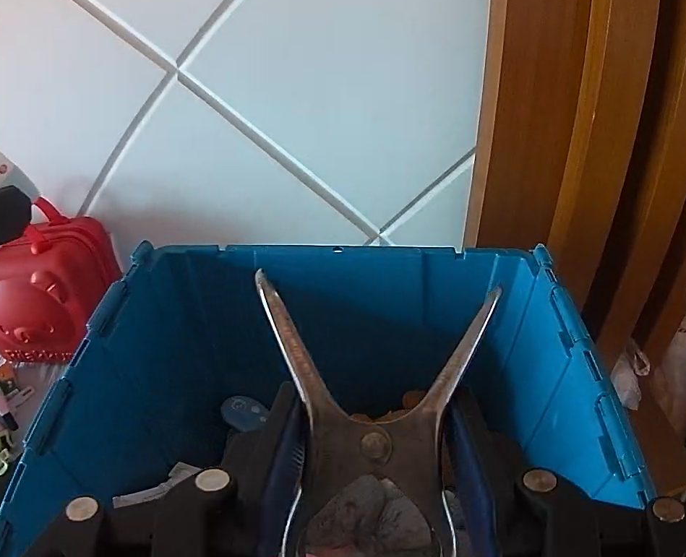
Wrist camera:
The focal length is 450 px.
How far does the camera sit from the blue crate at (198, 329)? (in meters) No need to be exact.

0.48 m.

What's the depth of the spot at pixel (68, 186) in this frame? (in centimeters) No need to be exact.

Estimated at 65 cm.

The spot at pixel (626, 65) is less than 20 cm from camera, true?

no

